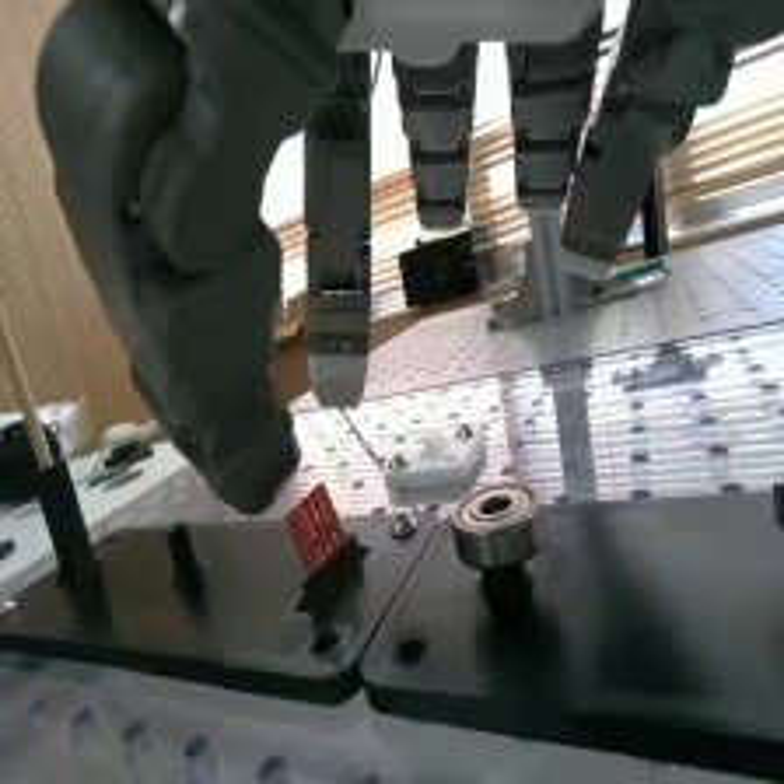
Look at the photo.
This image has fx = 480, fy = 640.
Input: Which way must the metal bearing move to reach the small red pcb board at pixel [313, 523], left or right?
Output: left
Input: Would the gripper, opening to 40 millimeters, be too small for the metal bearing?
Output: no
